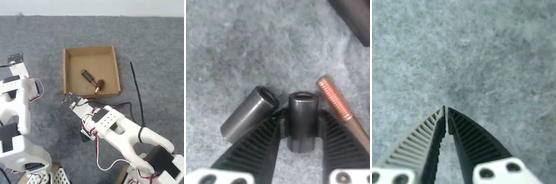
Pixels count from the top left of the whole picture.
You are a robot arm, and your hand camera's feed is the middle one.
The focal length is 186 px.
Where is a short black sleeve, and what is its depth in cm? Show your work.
Position in the image: (303, 111)
Edges: (300, 153), (304, 91)
Apparent span = √((304 − 300)² + (153 − 91)²) = 62 px
True span ≈ 3.8 cm
Depth = focal length × true span ÷ apparent span = 186 × 3.8 ÷ 62 = 11.4 cm
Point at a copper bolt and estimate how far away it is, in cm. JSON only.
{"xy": [350, 122], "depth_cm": 12.1}
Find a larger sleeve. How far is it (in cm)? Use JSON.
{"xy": [359, 12], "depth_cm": 9.6}
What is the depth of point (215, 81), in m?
0.12
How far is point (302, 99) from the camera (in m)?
0.11
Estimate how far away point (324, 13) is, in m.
0.11
